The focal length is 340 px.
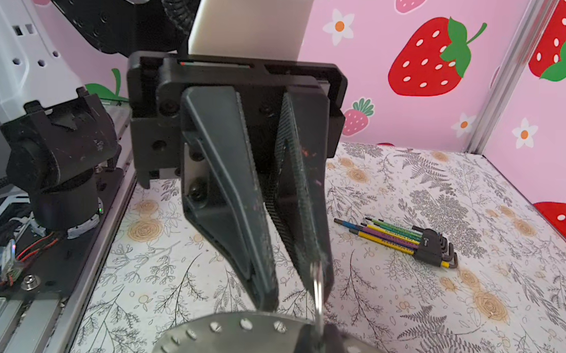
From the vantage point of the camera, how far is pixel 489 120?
0.764 metres

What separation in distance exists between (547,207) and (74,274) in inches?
30.53

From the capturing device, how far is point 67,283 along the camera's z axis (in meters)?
0.382

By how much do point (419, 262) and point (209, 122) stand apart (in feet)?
1.412

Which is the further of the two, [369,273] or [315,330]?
[369,273]

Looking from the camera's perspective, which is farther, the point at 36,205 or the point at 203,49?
the point at 36,205

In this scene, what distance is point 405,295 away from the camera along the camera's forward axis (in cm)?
43.2

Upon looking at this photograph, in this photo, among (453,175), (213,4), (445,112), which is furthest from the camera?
(445,112)

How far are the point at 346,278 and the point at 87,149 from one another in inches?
12.68

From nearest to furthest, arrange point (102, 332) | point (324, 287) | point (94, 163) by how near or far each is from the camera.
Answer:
1. point (324, 287)
2. point (102, 332)
3. point (94, 163)

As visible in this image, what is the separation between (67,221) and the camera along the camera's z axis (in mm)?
415

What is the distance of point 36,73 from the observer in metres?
0.338

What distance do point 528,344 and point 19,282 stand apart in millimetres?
558

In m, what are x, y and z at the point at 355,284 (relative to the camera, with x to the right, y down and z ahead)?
(0.093, 0.126, 0.434)

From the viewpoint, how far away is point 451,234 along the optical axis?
1.748 ft

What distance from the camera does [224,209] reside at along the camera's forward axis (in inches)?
6.44

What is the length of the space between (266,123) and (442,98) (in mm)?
714

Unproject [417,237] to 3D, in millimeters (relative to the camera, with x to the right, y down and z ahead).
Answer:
(195, 81, 484)

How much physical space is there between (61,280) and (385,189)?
0.467 metres

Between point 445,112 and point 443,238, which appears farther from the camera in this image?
point 445,112

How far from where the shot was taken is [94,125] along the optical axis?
0.385 m

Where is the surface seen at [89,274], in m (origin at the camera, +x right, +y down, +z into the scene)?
(-0.202, 0.096, 0.400)

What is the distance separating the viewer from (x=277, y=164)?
0.167m
